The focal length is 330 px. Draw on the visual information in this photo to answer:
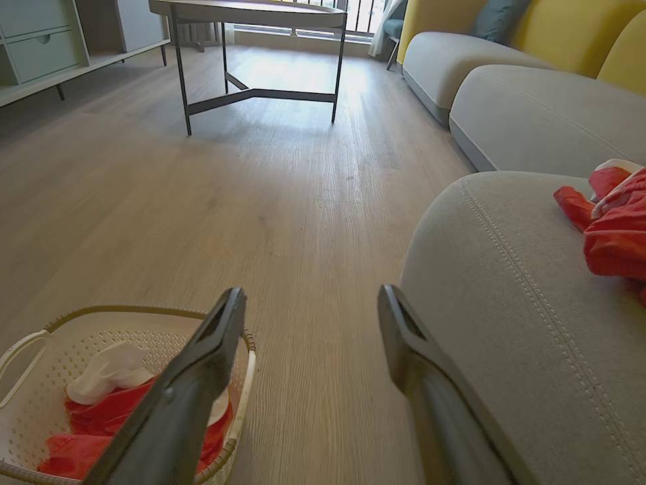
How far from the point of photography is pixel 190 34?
2950 mm

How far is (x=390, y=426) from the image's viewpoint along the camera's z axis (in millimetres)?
533

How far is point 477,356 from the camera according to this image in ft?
1.154

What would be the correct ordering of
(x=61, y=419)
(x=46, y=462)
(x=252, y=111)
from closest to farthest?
(x=46, y=462)
(x=61, y=419)
(x=252, y=111)

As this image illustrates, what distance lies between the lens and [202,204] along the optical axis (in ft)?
3.229

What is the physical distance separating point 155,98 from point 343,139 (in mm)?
1075

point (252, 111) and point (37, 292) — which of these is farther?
point (252, 111)

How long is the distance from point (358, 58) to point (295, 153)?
231.7cm

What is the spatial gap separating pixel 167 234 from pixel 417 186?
833mm

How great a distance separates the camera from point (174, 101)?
1.725 m

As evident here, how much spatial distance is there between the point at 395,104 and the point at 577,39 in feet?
2.926

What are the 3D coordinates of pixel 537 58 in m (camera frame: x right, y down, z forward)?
(1.047, -0.897, 1.651)

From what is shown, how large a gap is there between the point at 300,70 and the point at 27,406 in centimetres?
263.6

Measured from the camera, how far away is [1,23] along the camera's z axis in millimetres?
1038

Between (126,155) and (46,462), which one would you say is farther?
(126,155)

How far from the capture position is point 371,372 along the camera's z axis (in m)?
0.605

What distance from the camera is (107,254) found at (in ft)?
2.567

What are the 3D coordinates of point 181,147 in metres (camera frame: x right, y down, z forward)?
(-0.555, -0.369, 1.285)

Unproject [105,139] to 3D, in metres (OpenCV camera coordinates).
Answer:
(-0.875, -0.415, 1.295)

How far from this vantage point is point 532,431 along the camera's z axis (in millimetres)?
267

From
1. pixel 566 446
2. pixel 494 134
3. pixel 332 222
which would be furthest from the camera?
pixel 494 134

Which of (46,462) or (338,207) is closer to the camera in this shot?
(46,462)

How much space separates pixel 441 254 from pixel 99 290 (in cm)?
68.3
